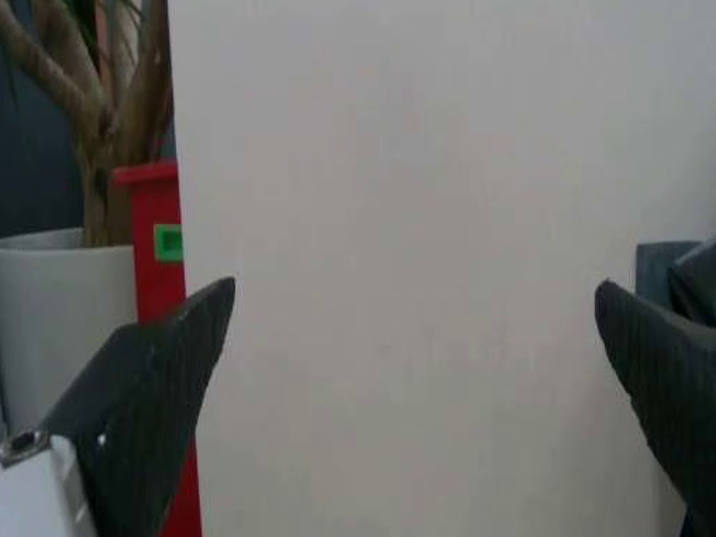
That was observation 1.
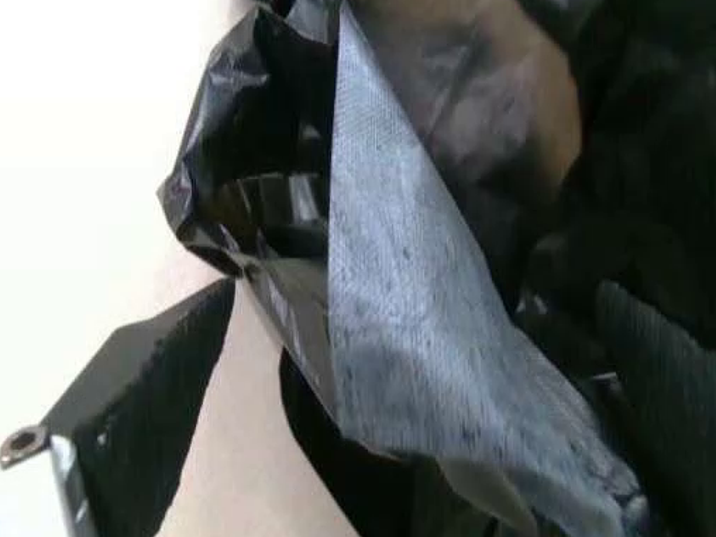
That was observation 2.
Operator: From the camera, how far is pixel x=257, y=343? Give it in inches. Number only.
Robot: 13.1
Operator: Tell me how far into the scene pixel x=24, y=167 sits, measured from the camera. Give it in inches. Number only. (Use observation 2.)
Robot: 11.1
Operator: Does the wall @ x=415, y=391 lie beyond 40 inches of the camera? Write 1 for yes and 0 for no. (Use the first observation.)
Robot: 0
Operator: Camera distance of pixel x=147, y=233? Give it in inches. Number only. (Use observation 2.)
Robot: 12.1
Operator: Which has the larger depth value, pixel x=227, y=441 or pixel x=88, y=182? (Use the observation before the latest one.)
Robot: pixel x=88, y=182
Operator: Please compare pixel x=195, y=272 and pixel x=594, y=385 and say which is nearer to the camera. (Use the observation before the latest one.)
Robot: pixel x=594, y=385
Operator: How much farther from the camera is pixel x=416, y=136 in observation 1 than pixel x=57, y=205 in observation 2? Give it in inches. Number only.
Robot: 6.4
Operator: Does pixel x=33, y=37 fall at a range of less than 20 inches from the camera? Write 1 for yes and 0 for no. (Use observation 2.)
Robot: 1
